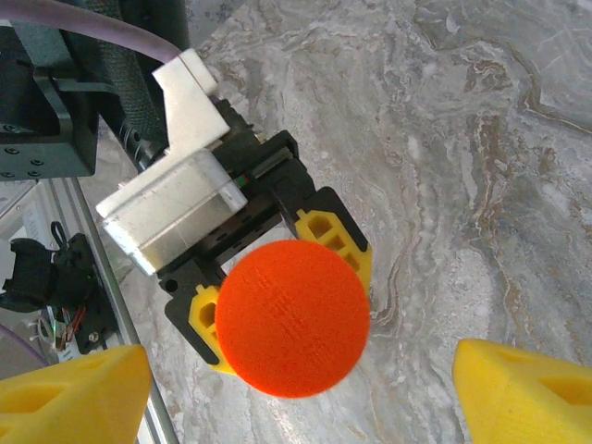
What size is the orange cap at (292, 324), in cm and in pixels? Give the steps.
Real size ≈ 4.9 cm
Edge pixels: (292, 240), (292, 397)
Size in the image = 397 − 240 = 157 px
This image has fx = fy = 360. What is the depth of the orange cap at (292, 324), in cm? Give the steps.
Depth = focal length × real size / size in the image = 360 × 4.9 / 157 = 11.2 cm
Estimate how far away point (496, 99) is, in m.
0.416
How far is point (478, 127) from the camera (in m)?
0.414
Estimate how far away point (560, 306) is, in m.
0.334
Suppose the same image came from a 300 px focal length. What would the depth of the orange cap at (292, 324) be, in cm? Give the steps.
Depth = focal length × real size / size in the image = 300 × 4.9 / 157 = 9.4 cm
